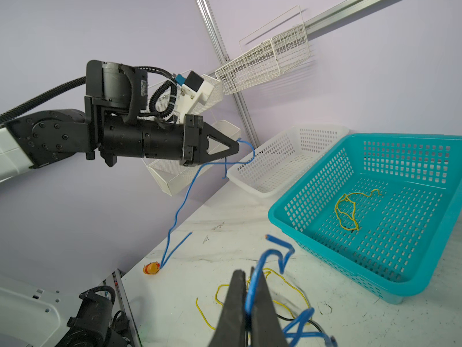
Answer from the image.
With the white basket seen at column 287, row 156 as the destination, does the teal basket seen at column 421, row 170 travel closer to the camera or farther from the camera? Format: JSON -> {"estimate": "farther"}
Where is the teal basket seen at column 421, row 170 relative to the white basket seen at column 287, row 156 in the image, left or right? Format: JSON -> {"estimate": "right"}
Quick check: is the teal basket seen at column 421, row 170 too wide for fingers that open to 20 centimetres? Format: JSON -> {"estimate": true}
